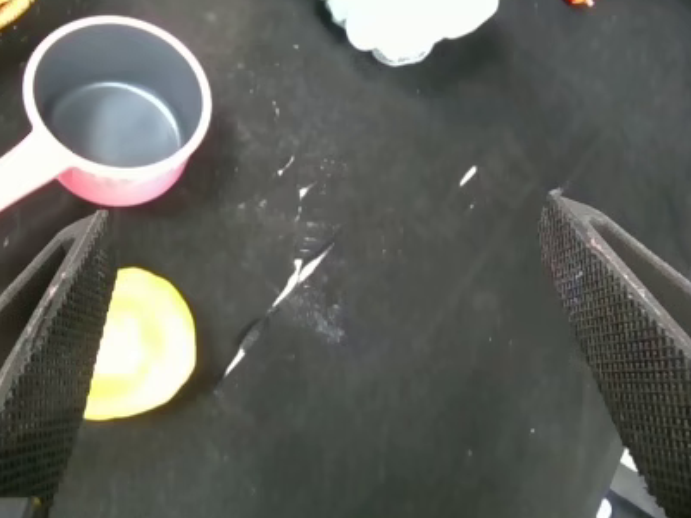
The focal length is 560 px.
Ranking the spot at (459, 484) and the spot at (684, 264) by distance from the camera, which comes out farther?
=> The spot at (684, 264)
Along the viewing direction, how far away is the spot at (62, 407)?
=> About 88 millimetres
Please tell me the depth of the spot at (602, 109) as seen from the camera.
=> About 494 millimetres
